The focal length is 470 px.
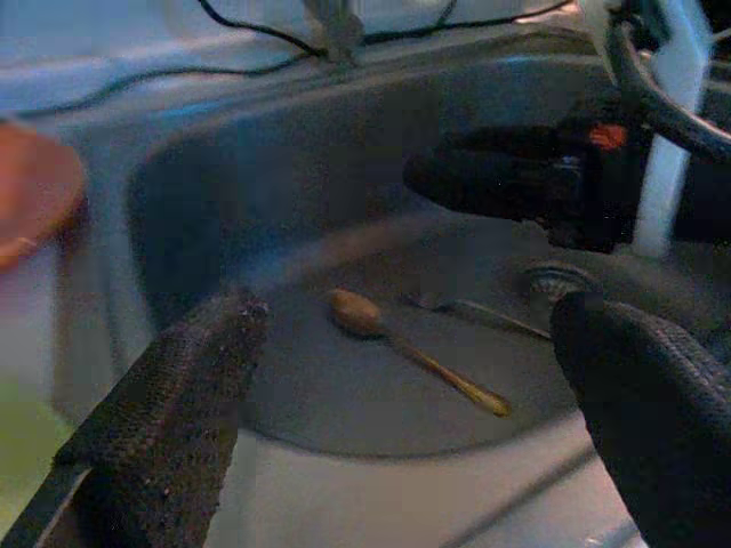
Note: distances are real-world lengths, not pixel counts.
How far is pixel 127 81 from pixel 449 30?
0.364 metres

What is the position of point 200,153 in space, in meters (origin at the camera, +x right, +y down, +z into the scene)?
(-0.142, -0.102, 0.386)

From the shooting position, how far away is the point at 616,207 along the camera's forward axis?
0.176 meters

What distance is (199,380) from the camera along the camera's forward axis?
0.070m

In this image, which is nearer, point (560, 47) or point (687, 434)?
point (687, 434)

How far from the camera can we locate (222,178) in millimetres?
408

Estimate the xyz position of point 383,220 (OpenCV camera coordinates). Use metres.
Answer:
(0.015, -0.062, 0.529)

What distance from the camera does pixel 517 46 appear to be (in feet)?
1.696

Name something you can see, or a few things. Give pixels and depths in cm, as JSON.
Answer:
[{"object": "silver utensil", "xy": [509, 320], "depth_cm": 44.9}, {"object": "gold spoon", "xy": [417, 355], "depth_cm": 41.6}]

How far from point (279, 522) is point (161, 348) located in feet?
0.263

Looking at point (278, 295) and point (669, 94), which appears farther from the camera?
point (278, 295)

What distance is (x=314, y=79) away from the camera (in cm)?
44.4

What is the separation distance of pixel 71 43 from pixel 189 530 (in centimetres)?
46.9

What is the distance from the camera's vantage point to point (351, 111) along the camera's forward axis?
1.482 ft

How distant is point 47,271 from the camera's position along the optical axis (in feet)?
0.754

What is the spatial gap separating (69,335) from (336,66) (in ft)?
1.208

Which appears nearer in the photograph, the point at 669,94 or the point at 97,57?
the point at 669,94

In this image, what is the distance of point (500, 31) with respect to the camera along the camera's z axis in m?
0.558
